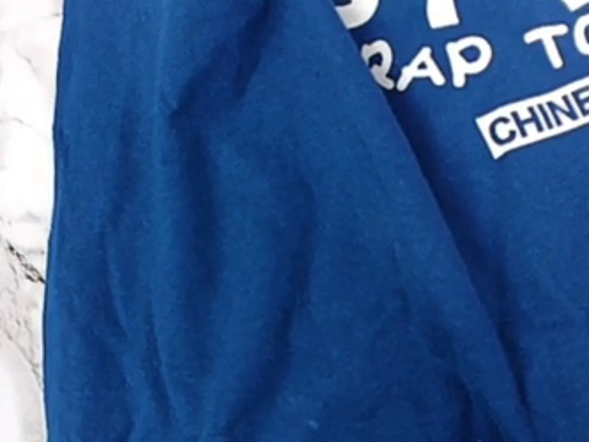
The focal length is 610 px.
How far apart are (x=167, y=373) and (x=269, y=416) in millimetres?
31

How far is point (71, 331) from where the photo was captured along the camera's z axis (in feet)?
0.583

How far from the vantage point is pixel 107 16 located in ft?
0.652

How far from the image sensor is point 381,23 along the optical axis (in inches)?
6.53

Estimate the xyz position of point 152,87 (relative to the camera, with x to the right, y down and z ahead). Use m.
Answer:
(-0.042, -0.040, 0.176)

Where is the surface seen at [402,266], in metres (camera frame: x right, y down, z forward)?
(0.026, 0.011, 0.147)

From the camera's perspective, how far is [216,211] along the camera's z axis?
0.166m

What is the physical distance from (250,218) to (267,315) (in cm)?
2.7

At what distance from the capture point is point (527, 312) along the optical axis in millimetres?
136

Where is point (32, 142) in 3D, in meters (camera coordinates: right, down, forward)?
(-0.095, -0.030, 0.207)

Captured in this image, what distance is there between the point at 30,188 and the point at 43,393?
0.235 ft

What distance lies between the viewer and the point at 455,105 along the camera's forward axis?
0.501 feet

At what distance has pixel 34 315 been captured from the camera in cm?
18.9

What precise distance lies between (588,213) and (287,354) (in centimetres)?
8.3

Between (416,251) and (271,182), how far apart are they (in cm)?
4.4

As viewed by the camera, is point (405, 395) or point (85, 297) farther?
point (85, 297)

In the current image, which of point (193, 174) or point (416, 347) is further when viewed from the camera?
point (193, 174)

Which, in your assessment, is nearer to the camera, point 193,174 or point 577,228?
point 577,228

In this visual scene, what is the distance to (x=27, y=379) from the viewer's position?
0.607 ft

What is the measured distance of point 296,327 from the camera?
15.4 centimetres
